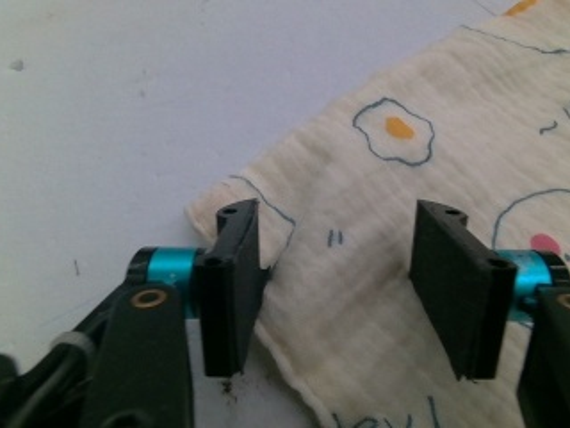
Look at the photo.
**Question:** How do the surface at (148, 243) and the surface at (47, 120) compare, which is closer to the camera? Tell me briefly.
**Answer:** The surface at (148, 243), it seems.

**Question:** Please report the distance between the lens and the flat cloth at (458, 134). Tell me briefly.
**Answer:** Looks like 12 centimetres.

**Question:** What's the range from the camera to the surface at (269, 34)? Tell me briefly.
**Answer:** Around 17 centimetres.

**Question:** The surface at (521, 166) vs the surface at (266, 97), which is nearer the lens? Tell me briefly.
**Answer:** Going with the surface at (521, 166).

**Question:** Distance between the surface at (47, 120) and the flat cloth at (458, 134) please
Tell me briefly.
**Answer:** Looks like 15 centimetres.

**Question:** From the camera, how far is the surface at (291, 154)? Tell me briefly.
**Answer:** Depth: 12 centimetres.

